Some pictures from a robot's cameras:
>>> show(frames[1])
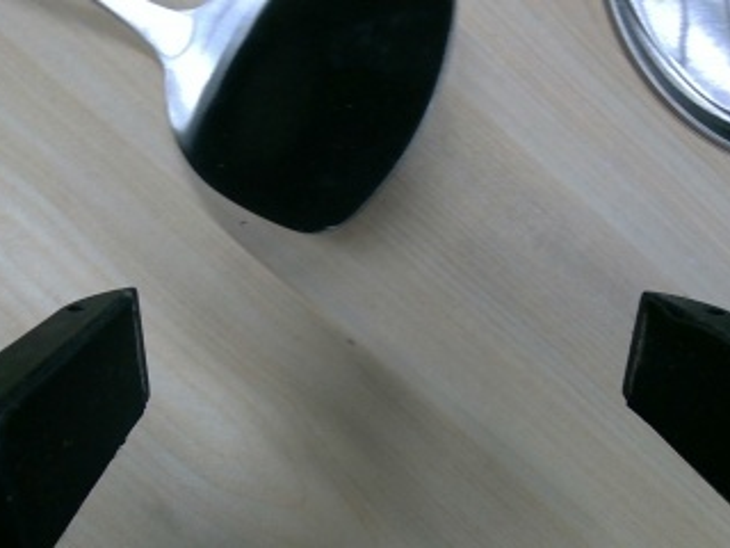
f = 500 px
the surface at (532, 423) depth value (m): 0.160
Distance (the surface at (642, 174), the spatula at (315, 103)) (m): 0.110
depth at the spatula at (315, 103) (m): 0.155
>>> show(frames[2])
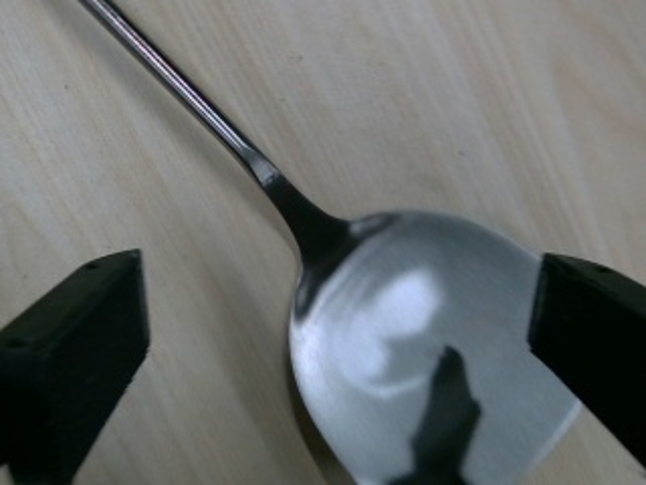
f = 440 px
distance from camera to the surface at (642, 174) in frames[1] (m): 0.169
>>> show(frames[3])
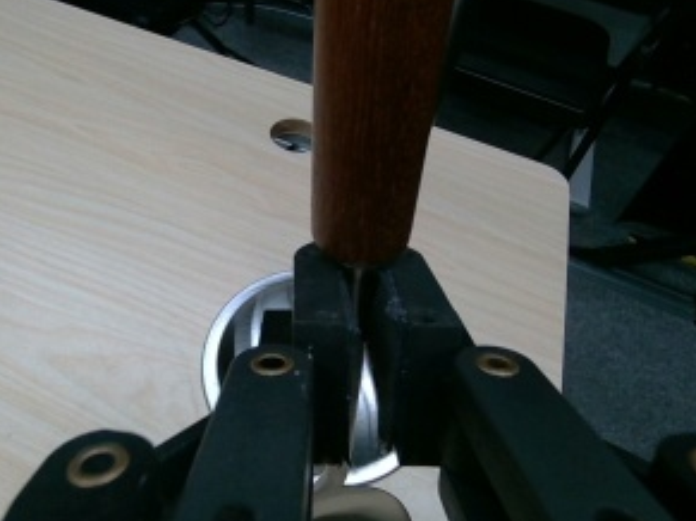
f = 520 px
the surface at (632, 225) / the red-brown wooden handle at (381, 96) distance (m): 1.592
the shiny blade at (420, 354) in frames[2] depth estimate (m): 0.145
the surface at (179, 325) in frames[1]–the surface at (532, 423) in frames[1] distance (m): 0.115
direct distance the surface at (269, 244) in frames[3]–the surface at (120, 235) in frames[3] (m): 0.106
